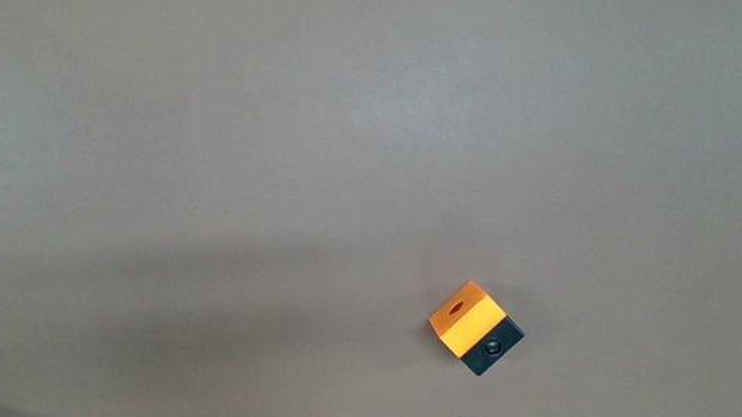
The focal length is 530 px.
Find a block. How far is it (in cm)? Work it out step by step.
Position in the image: (471, 323)
Edges: (449, 300), (500, 356)
Size in pixels = √((500 − 449)² + (356 − 300)²) = 76 px
Real size ≈ 8.7 cm
Distance = focal length × real size ÷ size in pixels = 530 × 8.7 ÷ 76 = 60.7 cm
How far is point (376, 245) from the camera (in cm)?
63.6
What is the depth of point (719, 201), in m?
0.62
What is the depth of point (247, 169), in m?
0.62
